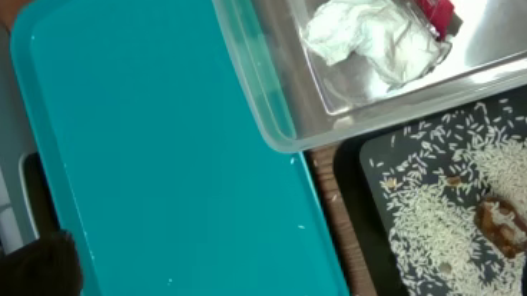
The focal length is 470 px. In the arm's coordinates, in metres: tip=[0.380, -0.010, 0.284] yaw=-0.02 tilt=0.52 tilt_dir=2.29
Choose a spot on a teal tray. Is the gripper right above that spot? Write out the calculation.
Teal tray: pixel (191, 212)
Going straight down, the gripper lands at: (433, 114)
Gap right in the picture ≈ -0.228 m
Gap up in the picture ≈ -0.108 m
Picture right, in the arm's axes = (cos(yaw), sin(yaw)) = (cos(-0.02), sin(-0.02)) = (1.000, -0.020)
Picture up, in the arm's axes = (-sin(yaw), cos(yaw)) = (0.020, 1.000)
Move = gap right · picture right + gap up · picture up = -0.228 · (1.000, -0.020) + (-0.108) · (0.020, 1.000) = (-0.230, -0.103) m
Goal = tip + move = (0.380, -0.010) + (-0.230, -0.103) = (0.150, -0.113) m
Length of the move = √((-0.230)² + (-0.103)²) = 0.252 m
Lined up (within 0.02 m)? 0.252 ≥ 0.02, so no
